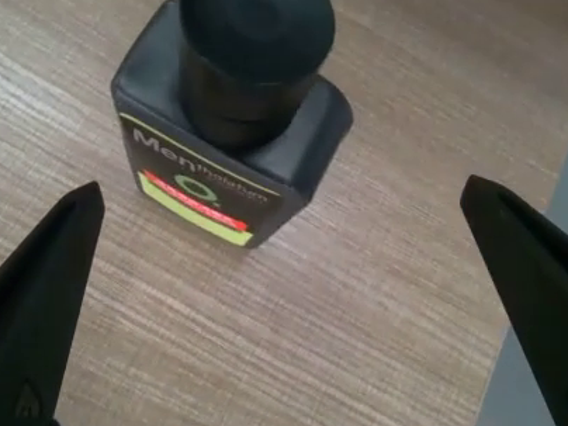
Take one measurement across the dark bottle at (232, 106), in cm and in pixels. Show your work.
Physical size ~ 6.1 cm
Endpoints: (115, 106), (349, 106)
Size in pixels = 349 - 115 = 234 px
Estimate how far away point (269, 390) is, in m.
0.204
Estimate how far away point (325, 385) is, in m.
0.208
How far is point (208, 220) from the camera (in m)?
0.186
